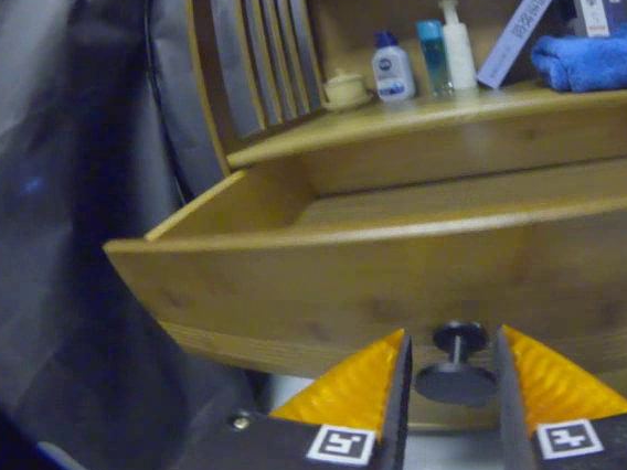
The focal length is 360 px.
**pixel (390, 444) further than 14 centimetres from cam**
No

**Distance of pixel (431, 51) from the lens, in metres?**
Pixel (431, 51) sits about 0.485 metres away.

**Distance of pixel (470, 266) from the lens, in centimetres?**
Maybe 13.0 centimetres.

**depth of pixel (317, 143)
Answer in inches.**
Depth: 14.1 inches.

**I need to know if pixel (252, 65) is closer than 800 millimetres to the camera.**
Yes

